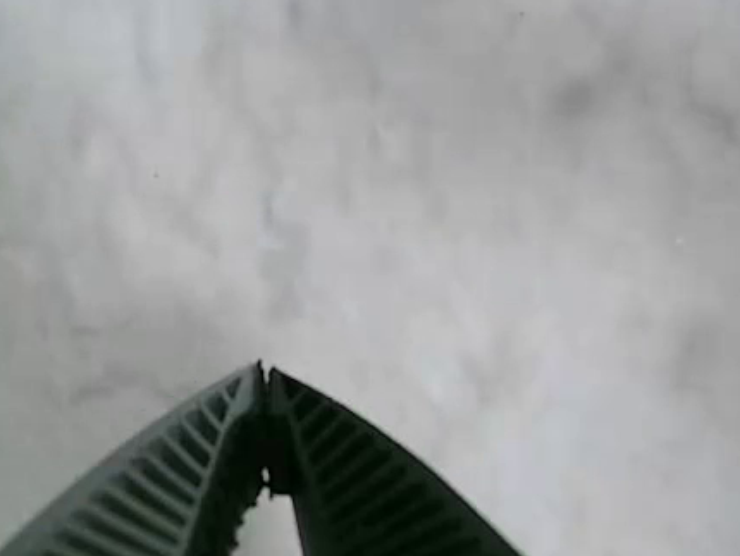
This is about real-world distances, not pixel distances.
Query: Next, the distance between the point at x=403, y=54 and the point at x=534, y=57. Reply in plain English.
Result: The straight-line distance between the point at x=403, y=54 and the point at x=534, y=57 is 0.025 m.
Query: How long would a straight line from the point at x=463, y=64 to the point at x=388, y=321 be? Reply in plain English.
Result: The 3D distance between the point at x=463, y=64 and the point at x=388, y=321 comes to 0.052 m.
Query: Under 0.074 m from the camera, the point at x=403, y=54? True or false?
Result: False.
Query: Estimate how far from the lens the point at x=388, y=321 is. Reply in plain English.
Result: The camera sees the point at x=388, y=321 at a depth of 0.153 m.
Query: Is the gap between the camera and the point at x=198, y=35 smaller than 0.08 m? True or false?
Result: False.
Query: the point at x=463, y=64 further than 0.06 m from cam
True or false?
Result: True.
Query: What is the depth value of the point at x=534, y=57? Reply in plain English.
Result: Relative to the camera, the point at x=534, y=57 sits at a depth of 0.148 m.
Query: What's the camera's distance to the point at x=656, y=298? Reply in plain English.
Result: From the lens, the point at x=656, y=298 is about 0.146 m away.
